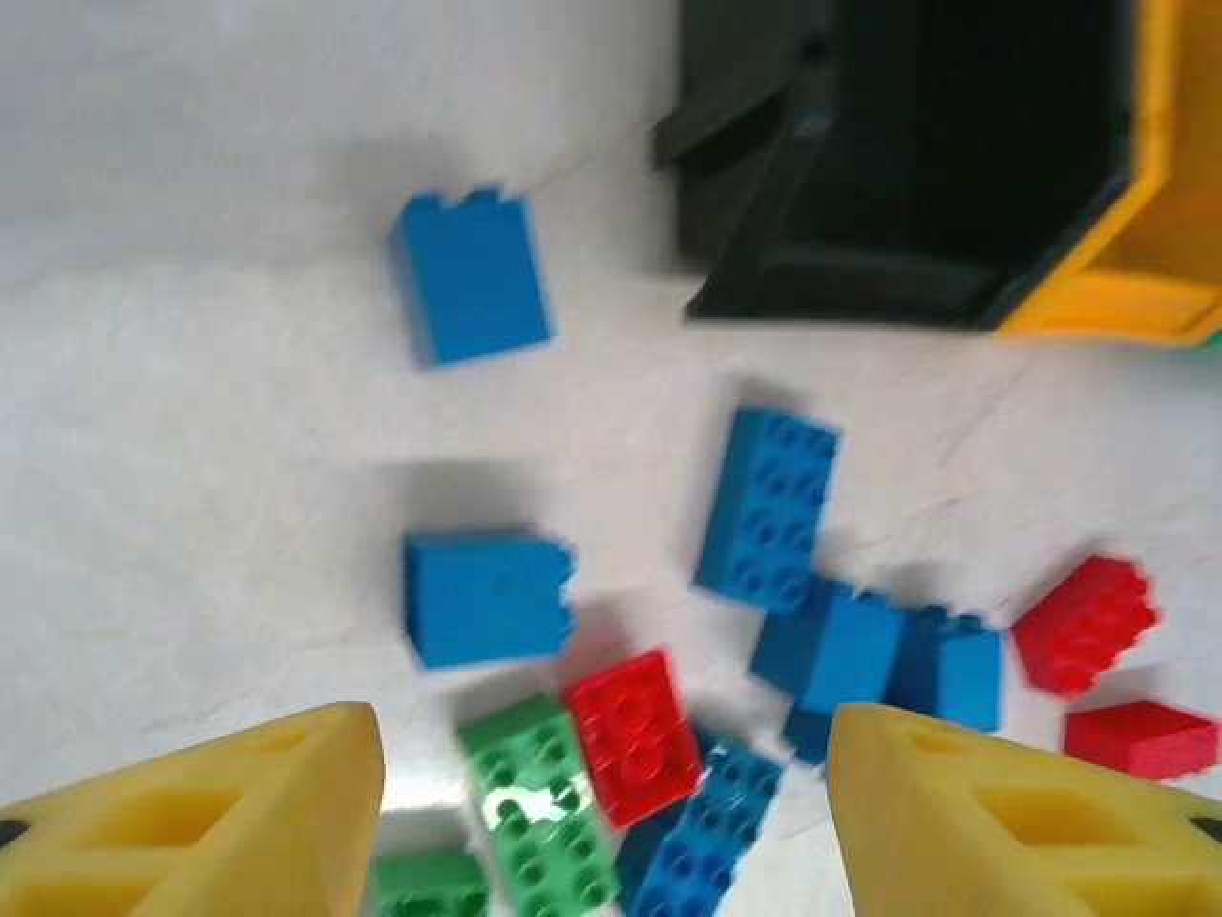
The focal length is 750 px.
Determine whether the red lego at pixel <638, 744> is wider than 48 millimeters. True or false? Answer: False.
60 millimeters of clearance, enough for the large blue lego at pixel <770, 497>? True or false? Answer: True.
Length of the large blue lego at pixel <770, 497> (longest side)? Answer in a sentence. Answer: My estimate is 62 millimeters.
